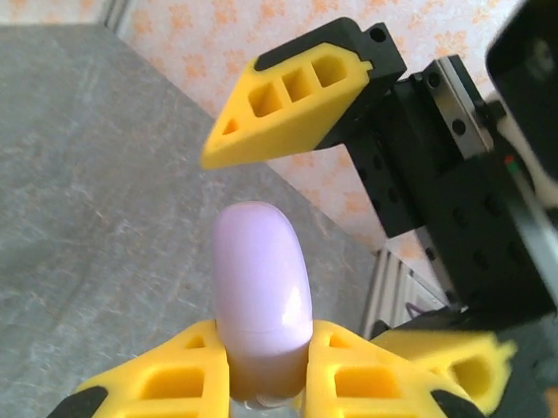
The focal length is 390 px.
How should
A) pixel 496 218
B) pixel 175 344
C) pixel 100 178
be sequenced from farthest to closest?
pixel 100 178, pixel 496 218, pixel 175 344

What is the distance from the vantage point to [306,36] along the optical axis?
133 mm

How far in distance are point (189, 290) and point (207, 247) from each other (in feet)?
0.249

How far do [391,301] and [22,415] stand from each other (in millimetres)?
552

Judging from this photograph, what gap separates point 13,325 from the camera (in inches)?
12.29

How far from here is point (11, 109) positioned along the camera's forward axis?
461 mm

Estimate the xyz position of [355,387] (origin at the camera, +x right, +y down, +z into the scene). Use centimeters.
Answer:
(1.3, 3.2, 7.0)

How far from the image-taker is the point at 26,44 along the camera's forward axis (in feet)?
1.836

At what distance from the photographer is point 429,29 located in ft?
2.025

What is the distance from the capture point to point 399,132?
0.160 m

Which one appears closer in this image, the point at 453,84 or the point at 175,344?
the point at 175,344

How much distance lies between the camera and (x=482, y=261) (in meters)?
0.142

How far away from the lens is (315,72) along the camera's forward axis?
0.135 m

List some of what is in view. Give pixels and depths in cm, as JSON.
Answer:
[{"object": "case", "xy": [262, 295], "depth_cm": 7.4}]

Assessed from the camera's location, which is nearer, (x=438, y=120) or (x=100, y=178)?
(x=438, y=120)

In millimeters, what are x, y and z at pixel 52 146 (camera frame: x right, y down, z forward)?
(-278, -77, 461)

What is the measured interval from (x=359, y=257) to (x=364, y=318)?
0.448ft

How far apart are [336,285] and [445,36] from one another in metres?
0.428
